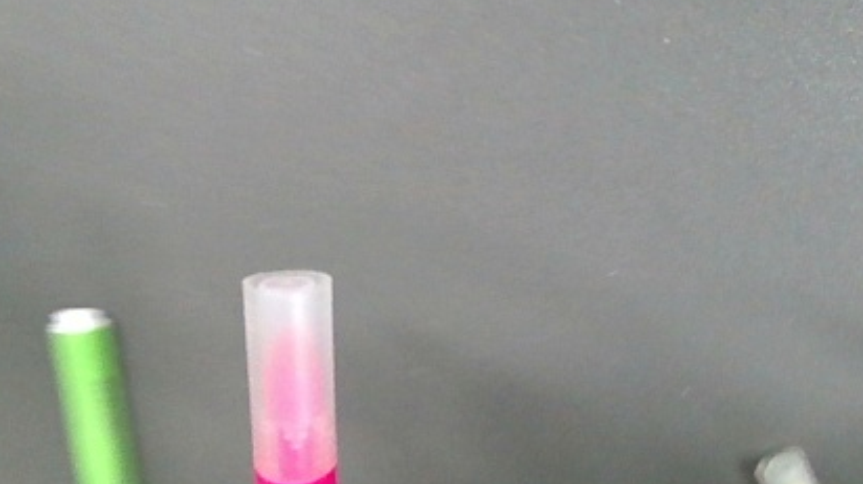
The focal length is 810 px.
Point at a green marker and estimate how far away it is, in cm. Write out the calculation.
Position in the image: (82, 342)
Edges: (73, 469), (135, 458)
Size in the image = sqrt((135 - 73)**2 + (469 - 458)**2) = 63 px
Actual size ~ 2.2 cm
Depth = focal length * actual size / size in the image = 810 * 2.2 / 63 = 28.3 cm
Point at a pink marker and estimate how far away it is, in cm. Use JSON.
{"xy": [288, 304], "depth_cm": 13.7}
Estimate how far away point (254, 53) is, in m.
0.261
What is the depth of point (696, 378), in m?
0.270
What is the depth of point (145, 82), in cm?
26.7
